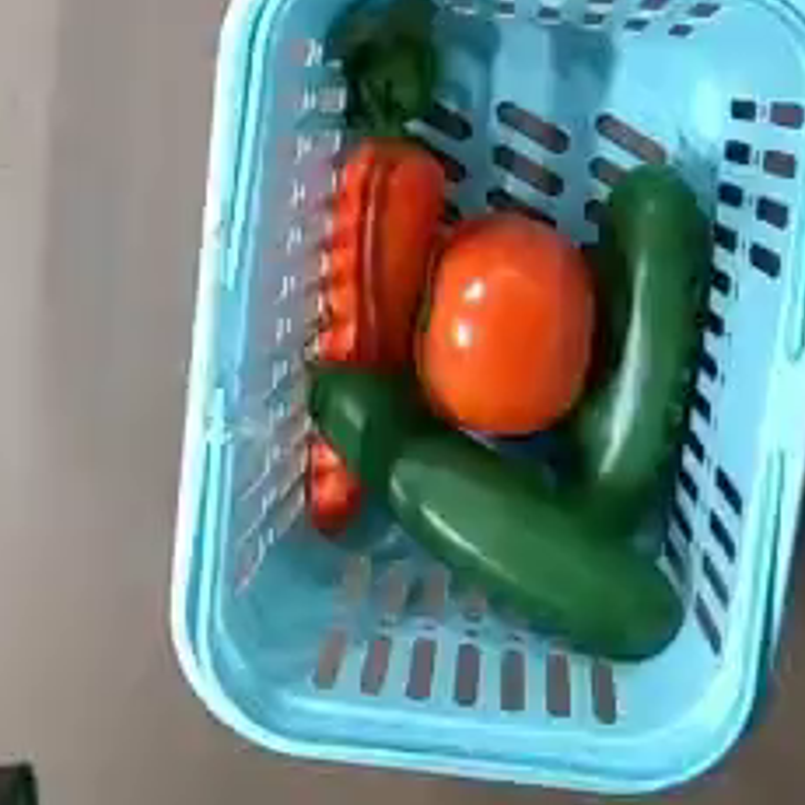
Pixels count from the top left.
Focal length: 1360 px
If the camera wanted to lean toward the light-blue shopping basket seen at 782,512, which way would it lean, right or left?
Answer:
right
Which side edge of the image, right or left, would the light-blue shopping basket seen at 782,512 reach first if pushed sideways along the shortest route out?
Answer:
right
